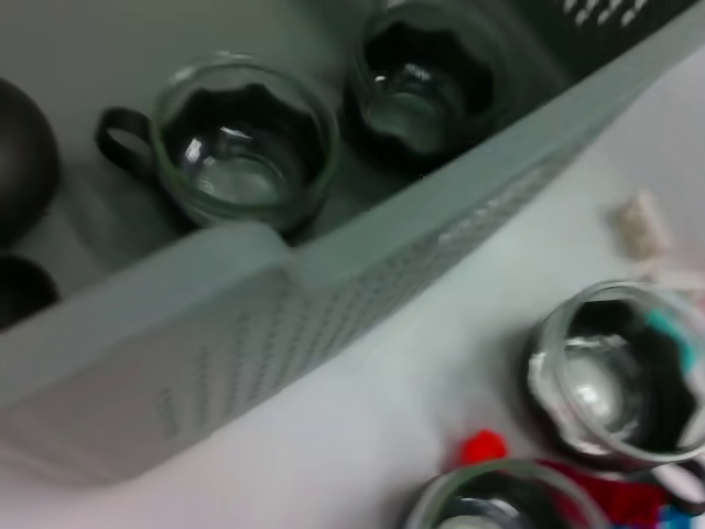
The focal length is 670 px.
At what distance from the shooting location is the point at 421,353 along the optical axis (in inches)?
12.00

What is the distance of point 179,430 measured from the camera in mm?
222

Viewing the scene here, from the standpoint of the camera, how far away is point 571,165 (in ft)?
1.20

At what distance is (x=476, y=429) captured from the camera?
0.970ft

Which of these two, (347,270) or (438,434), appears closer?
(347,270)

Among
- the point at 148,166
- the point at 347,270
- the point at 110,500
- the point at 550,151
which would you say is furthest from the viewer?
the point at 148,166

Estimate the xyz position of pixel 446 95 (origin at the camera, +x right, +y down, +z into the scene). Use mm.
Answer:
(52, -91, 351)

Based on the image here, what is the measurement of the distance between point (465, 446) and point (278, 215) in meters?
0.12

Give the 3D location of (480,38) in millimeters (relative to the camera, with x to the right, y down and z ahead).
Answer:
(67, -116, 339)

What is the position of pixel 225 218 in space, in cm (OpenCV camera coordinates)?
(-5.0, -2.1, 27.5)

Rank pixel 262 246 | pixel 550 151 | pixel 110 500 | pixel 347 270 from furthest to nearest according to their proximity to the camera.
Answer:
pixel 110 500
pixel 550 151
pixel 347 270
pixel 262 246

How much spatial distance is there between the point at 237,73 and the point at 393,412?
161 mm

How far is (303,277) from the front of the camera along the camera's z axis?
13.8cm

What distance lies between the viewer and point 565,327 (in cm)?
28.9

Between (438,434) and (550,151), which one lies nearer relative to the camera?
(550,151)

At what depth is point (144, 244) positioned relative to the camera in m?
0.30

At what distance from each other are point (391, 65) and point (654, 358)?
0.630 ft

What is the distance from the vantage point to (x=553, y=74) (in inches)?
14.65

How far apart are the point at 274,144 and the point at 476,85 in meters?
0.11

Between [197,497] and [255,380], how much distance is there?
0.07m

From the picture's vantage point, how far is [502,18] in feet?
1.26

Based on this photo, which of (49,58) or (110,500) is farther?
(49,58)

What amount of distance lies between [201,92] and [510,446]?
0.20 meters
